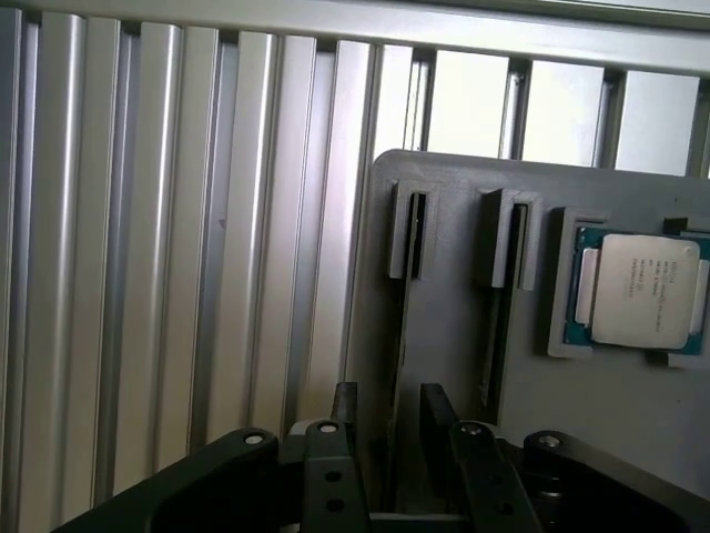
Q: what depth is the spot at pixel 636,208 at
A: Around 174 mm.
Q: Where along the depth axis is the ram at 415,239, counting from the camera?
A: Around 159 mm.
Q: Has the grey holder at 448,321 got more than 100 mm of space between it and the camera? (Y/N)
A: Y.
